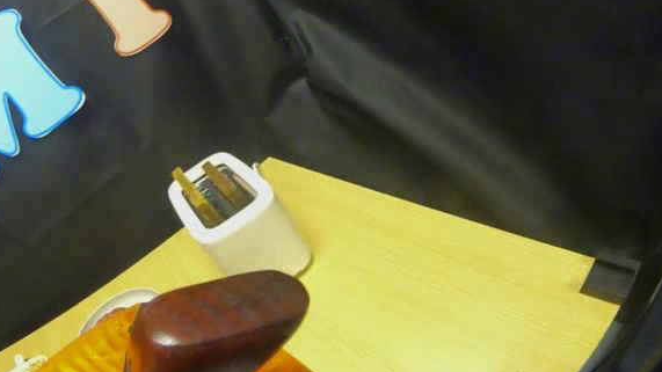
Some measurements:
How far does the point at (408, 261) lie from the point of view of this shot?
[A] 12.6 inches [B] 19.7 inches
B
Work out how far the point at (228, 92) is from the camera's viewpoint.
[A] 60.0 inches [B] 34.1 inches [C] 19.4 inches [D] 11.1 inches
B
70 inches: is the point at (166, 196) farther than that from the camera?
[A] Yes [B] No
B
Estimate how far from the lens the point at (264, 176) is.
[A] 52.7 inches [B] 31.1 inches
B
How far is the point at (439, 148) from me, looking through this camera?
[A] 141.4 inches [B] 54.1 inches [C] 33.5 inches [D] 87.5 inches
C
